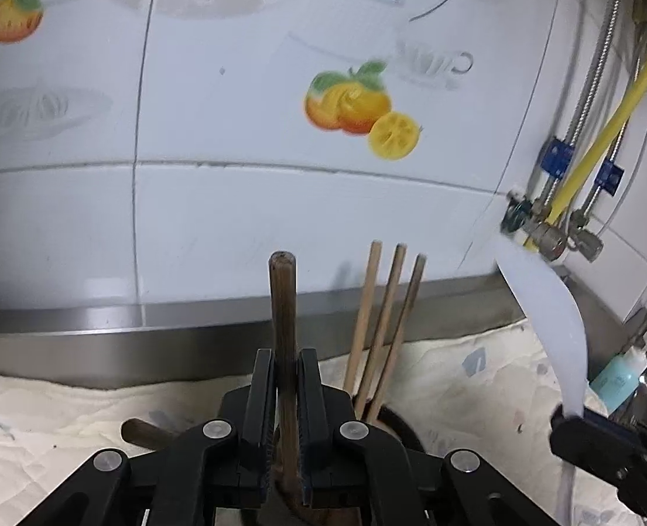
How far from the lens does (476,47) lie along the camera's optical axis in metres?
0.229

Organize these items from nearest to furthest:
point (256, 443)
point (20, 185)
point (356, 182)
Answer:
point (256, 443), point (20, 185), point (356, 182)

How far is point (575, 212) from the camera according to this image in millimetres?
405

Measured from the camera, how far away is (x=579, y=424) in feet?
0.356

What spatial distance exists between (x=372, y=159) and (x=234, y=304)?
0.150 meters

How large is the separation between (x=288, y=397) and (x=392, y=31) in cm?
22.1

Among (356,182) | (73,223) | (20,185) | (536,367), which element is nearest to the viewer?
(20,185)

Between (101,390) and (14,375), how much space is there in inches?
2.95

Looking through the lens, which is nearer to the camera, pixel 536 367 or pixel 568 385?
pixel 568 385

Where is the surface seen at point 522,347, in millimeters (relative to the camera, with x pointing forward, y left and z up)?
(471, -300, -123)

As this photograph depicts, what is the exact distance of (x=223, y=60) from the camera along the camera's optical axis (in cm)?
17.1

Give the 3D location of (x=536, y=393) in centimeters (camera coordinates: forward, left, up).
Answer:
(41.5, -30.0, -17.8)

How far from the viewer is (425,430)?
0.342 metres

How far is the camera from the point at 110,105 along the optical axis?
0.513ft

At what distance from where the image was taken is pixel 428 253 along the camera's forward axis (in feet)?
1.152

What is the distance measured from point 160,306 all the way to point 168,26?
0.625ft

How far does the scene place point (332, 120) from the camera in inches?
8.76

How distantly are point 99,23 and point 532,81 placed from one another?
1.150ft

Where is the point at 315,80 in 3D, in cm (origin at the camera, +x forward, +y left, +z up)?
(20.1, 0.3, 11.1)

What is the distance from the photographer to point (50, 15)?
0.109 metres

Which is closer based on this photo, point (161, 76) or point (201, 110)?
point (161, 76)

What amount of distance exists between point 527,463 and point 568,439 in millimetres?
302

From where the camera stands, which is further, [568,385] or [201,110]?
[201,110]
